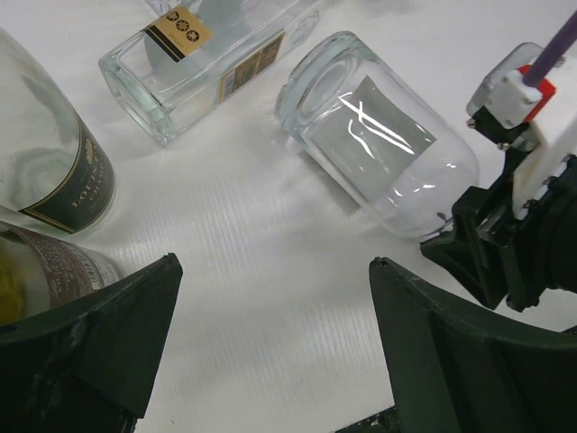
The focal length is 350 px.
- Work out how far left or right the green label at (75,205) is from the claw. I need it in meters.
= left by 0.122
- Tool tip moves 0.1 m along its heading. Still short of the green label at (75,205) afterwards? True or false?
= false
- Report the depth value at the wine bottle at (57,176). I need it in meters. Digits only.
= 0.176
- Which direction, left or right, aligns the end effector with the wine bottle at (57,176)?
= left
